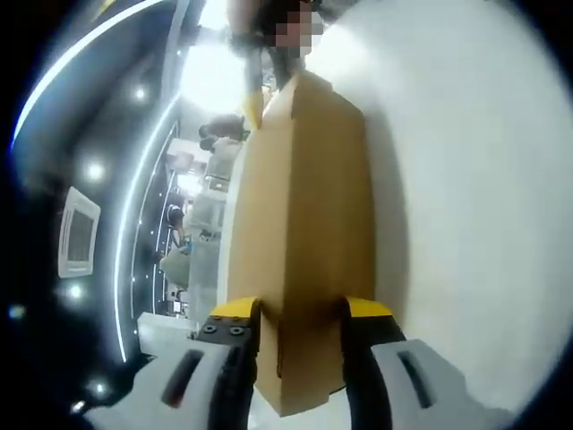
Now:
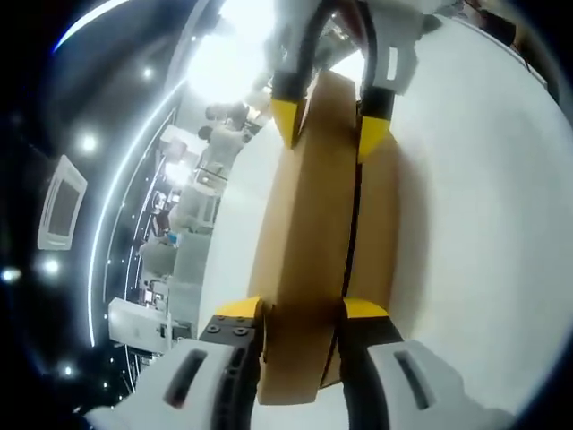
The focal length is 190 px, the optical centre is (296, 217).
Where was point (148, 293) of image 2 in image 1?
[176, 303]
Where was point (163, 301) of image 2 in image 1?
[191, 309]
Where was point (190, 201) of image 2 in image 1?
[203, 209]
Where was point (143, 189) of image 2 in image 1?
[158, 204]
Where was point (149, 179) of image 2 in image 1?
[163, 194]
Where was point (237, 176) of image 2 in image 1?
[236, 179]
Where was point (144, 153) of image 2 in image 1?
[153, 170]
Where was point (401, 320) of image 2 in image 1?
hidden
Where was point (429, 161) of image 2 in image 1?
[388, 132]
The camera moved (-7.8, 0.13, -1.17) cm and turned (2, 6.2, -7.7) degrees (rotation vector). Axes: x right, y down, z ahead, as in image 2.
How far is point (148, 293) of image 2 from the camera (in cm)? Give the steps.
Same point in image 1: (176, 303)
Lens distortion: too large to triangulate
Depth by eye ≈ 353.1 cm
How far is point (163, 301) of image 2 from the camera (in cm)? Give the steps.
Same point in image 1: (191, 309)
Lens distortion: too large to triangulate
Depth by eye ≈ 350.3 cm
